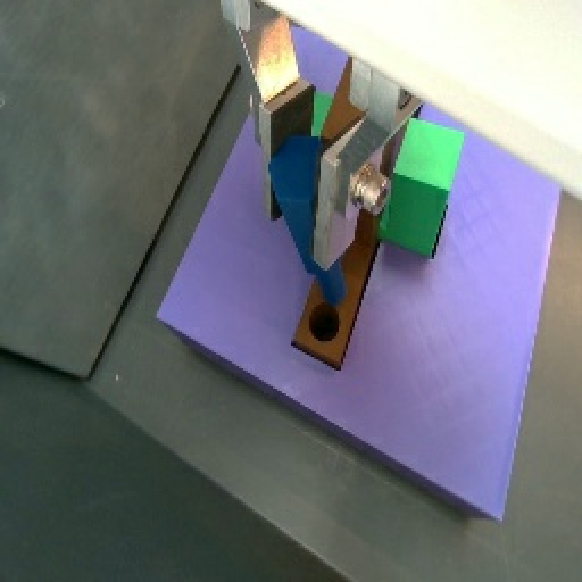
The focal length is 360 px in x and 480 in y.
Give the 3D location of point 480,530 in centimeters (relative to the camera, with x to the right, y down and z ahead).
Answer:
(12.5, 11.4, 22.4)

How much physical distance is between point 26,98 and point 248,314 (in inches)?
9.06

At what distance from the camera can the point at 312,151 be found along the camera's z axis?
139mm

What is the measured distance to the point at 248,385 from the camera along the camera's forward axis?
0.284m

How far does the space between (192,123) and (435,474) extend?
1.045ft

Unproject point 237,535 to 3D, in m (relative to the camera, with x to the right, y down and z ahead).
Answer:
(-0.030, 0.115, 0.225)

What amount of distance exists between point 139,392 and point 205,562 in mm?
142

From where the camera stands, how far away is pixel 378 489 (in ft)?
0.797

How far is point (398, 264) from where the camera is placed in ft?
0.764

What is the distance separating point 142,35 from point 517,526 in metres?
0.423

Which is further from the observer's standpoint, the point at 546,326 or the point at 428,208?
the point at 546,326

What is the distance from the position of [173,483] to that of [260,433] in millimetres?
66

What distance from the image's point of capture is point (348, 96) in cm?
18.1

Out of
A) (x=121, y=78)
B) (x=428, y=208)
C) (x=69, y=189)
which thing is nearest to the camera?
(x=428, y=208)

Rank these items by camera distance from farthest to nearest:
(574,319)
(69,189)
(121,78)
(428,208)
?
(121,78)
(69,189)
(574,319)
(428,208)

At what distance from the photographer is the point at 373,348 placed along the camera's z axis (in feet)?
0.720

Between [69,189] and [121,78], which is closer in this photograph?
[69,189]

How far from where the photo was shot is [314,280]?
0.755ft

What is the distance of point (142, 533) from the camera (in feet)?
0.624

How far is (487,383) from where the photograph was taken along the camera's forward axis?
20.1 cm

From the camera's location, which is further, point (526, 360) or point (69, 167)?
point (69, 167)

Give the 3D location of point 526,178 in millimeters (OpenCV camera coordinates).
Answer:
(161, -57, 234)

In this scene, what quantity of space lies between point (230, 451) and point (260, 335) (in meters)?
0.081
